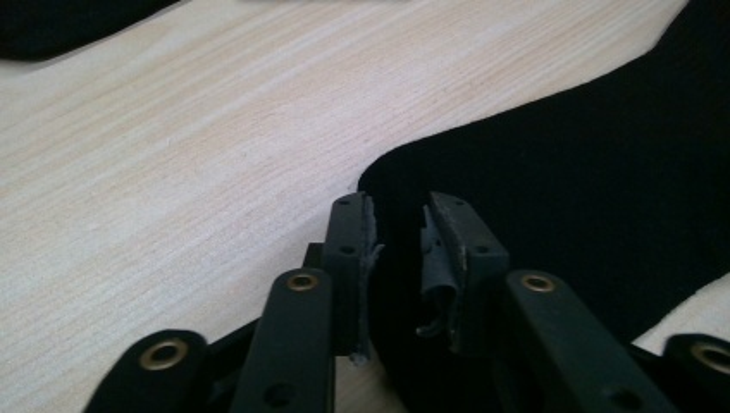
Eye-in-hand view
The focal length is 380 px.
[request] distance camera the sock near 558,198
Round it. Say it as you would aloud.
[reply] Thirteen centimetres.
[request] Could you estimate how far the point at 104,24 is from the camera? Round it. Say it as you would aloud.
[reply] Fifteen centimetres.
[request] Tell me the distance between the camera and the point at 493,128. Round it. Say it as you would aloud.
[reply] Fourteen centimetres.
